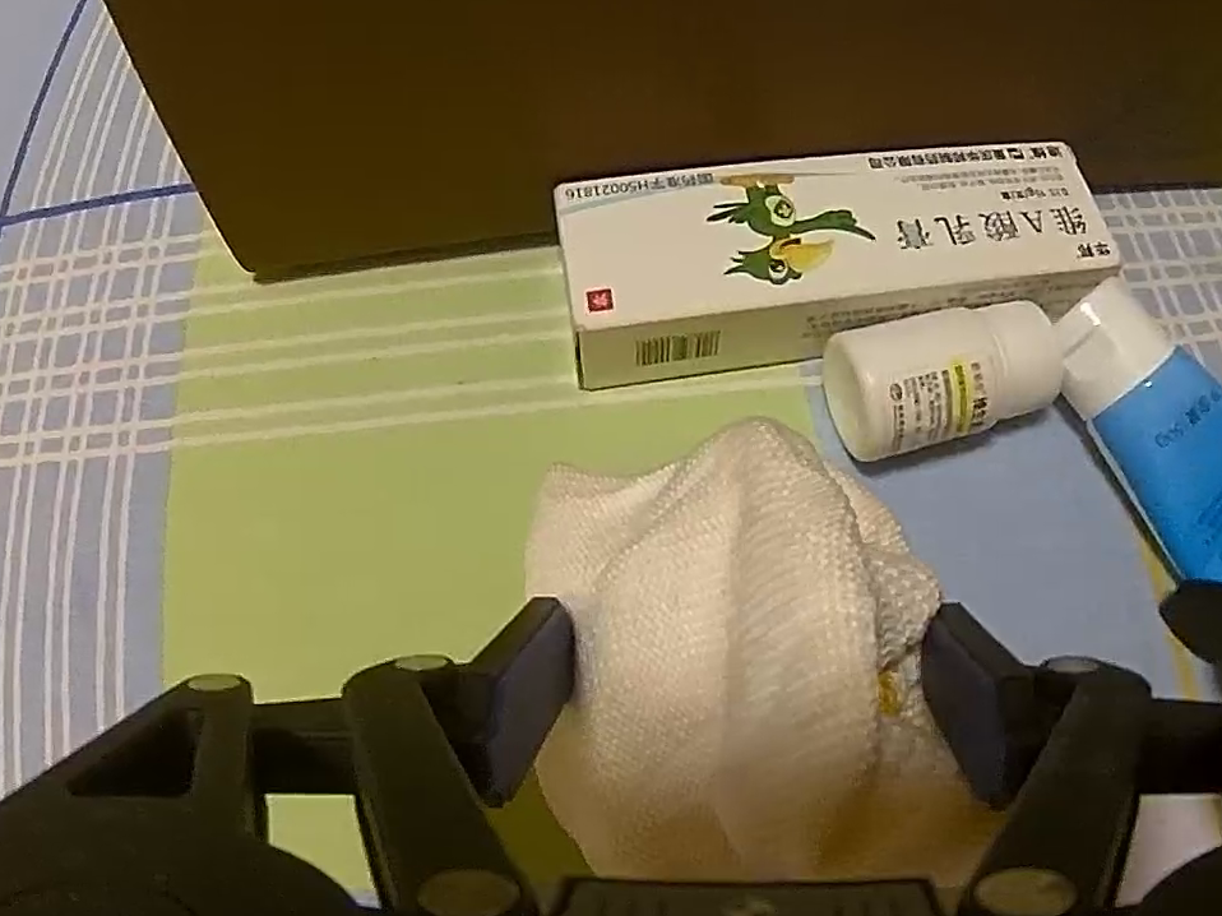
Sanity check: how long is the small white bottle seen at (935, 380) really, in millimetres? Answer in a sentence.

End to end, the small white bottle seen at (935, 380) spans about 52 mm.

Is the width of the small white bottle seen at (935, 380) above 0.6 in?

yep

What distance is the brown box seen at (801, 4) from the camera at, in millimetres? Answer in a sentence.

The brown box seen at (801, 4) is at a depth of 170 mm.

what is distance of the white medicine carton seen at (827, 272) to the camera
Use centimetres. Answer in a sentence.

The range from the camera to the white medicine carton seen at (827, 272) is 19.8 cm.

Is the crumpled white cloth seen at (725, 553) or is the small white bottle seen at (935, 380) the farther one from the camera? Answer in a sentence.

Comparing the crumpled white cloth seen at (725, 553) with the small white bottle seen at (935, 380), the object at greater depth is the small white bottle.

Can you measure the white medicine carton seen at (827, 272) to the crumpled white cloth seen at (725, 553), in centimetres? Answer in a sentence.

The white medicine carton seen at (827, 272) and the crumpled white cloth seen at (725, 553) are 7.7 cm apart.

